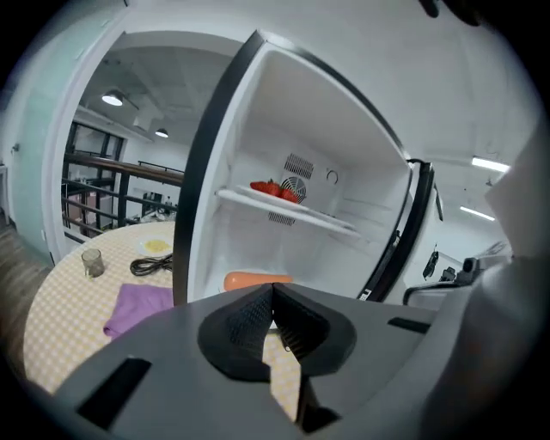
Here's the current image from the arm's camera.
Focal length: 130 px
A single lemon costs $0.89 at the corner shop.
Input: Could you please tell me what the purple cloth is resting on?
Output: The checkered tablecloth
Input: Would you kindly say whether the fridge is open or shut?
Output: Open
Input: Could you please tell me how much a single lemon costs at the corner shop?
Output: A single lemon costs $0.89.
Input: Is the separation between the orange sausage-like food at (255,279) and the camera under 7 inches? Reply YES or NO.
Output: NO
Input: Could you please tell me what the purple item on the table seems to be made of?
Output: Fabric
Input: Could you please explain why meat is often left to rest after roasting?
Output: Resting lets the juices settle back into the meat, so it stays moist when it is cut.
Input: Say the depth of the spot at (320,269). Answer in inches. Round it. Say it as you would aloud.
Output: sixteen inches
